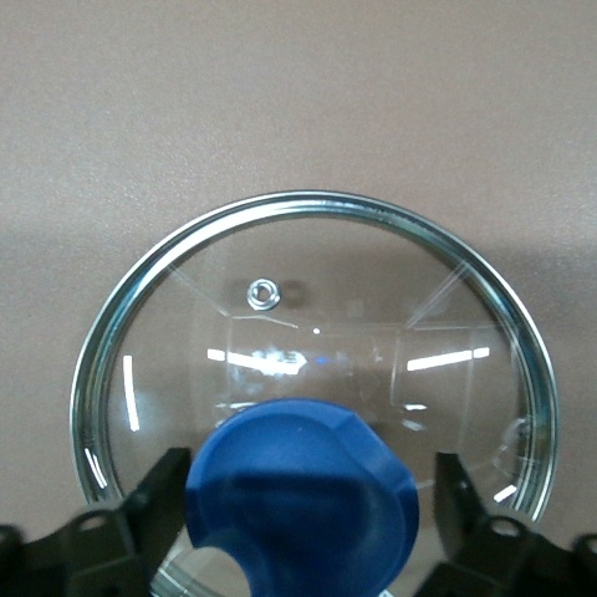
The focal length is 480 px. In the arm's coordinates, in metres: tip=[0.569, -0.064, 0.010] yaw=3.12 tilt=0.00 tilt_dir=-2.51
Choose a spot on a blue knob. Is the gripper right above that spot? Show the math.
Blue knob: pixel (299, 491)
Where the gripper would land: (313, 486)
Offset right in the image ≈ 0.000 m
Offset up in the image ≈ 0.019 m
Image right, in the arm's axes = (cos(yaw), sin(yaw)) = (cos(3.12), sin(3.12)) = (-1.000, 0.022)
Image up, in the arm's axes = (-sin(yaw), cos(yaw)) = (-0.022, -1.000)
Move = offset right × image right + offset up × image up = 0.000 × (-1.000, 0.022) + 0.019 × (-0.022, -1.000) = (0.000, -0.019) m
Goal = tip + move = (0.569, -0.064) + (0.000, -0.019) = (0.569, -0.083) m
Distance to move = √(0.000² + (-0.019)²) = 0.019 m
Lined up (within 0.02 m)? 0.019 < 0.02, so yes
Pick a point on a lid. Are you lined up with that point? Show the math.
Lid: pixel (341, 299)
Where the gripper would land: (313, 486)
Offset right in the image ≈ 0.011 m
Offset up in the image ≈ 0.062 m
Image right, in the arm's axes = (cos(yaw), sin(yaw)) = (cos(3.12), sin(3.12)) = (-1.000, 0.022)
Image up, in the arm's axes = (-sin(yaw), cos(yaw)) = (-0.022, -1.000)
Move = offset right × image right + offset up × image up = 0.011 × (-1.000, 0.022) + 0.062 × (-0.022, -1.000) = (-0.012, -0.062) m
Goal = tip + move = (0.569, -0.064) + (-0.012, -0.062) = (0.557, -0.126) m
Distance to move = √((-0.012)² + (-0.062)²) = 0.063 m
Lined up (within 0.02 m)? 0.063 ≥ 0.02, so no
